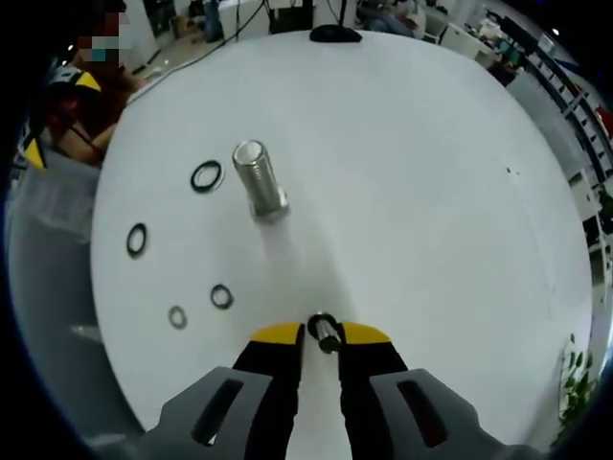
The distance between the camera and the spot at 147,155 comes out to 17.6 centimetres.
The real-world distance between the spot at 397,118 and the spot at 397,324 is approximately 21.5 centimetres.
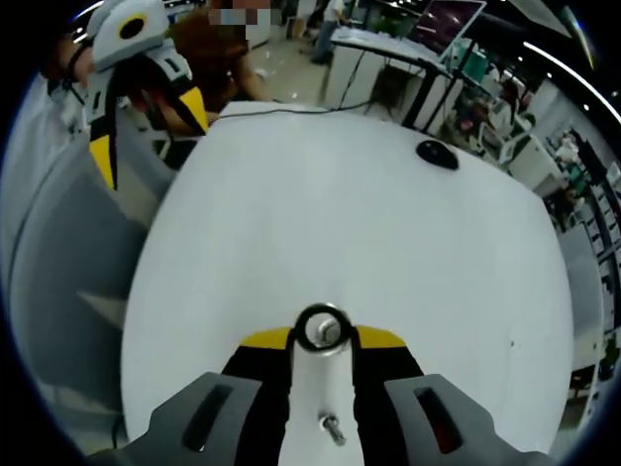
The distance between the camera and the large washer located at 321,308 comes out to 12.9 centimetres.
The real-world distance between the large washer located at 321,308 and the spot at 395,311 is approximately 13.7 centimetres.
